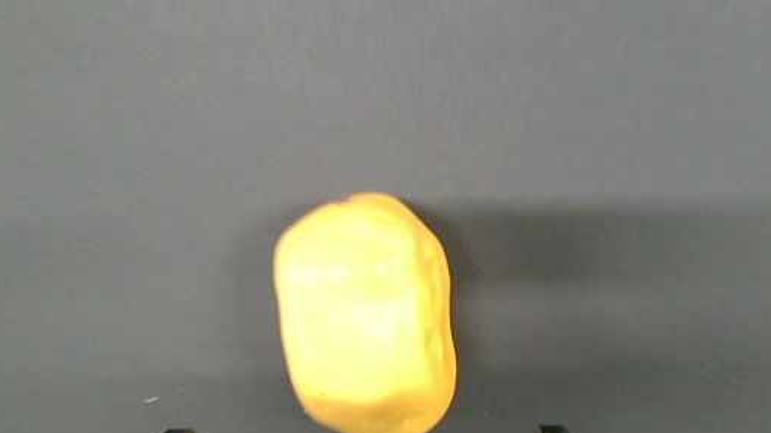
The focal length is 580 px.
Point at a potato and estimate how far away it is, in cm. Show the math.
Location: (365, 318)
Edge pixels: (279, 330), (450, 311)
Size in pixels = √((450 - 279)² + (330 - 311)²) = 172 px
Physical size ≈ 5.8 cm
Depth = focal length · physical size / size in pixels = 580 · 5.8 / 172 = 19.6 cm
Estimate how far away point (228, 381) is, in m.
0.24
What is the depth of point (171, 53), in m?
0.21
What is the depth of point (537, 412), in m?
0.24
